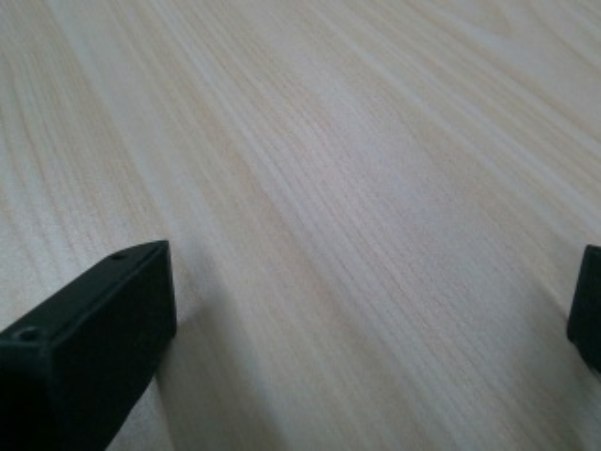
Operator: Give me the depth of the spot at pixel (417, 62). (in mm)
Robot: The spot at pixel (417, 62) lies at roughly 133 millimetres from the camera.
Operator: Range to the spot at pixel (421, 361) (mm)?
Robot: The spot at pixel (421, 361) appears at a camera distance of 91 millimetres.
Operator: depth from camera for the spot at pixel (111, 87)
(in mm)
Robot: The spot at pixel (111, 87) lies at roughly 138 millimetres from the camera.
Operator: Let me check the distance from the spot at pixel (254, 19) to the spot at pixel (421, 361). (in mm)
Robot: The real-world distance between the spot at pixel (254, 19) and the spot at pixel (421, 361) is approximately 128 millimetres.
